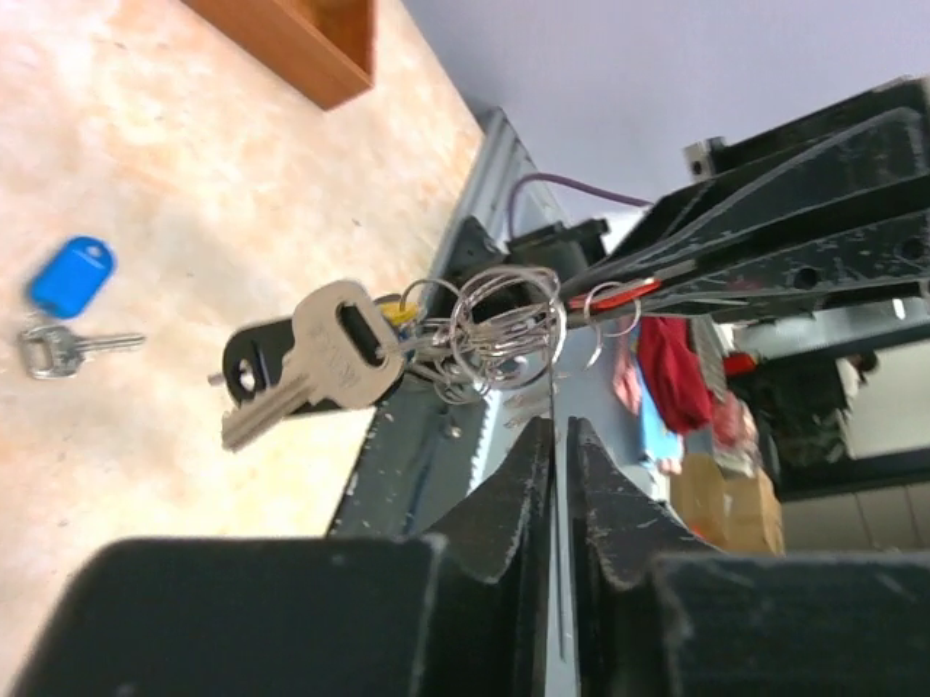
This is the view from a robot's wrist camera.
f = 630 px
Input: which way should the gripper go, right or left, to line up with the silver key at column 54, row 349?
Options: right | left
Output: left
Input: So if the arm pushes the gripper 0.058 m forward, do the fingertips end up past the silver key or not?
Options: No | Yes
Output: No
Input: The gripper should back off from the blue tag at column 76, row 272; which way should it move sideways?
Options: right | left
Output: right
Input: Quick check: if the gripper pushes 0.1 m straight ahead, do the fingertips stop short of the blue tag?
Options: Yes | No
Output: Yes
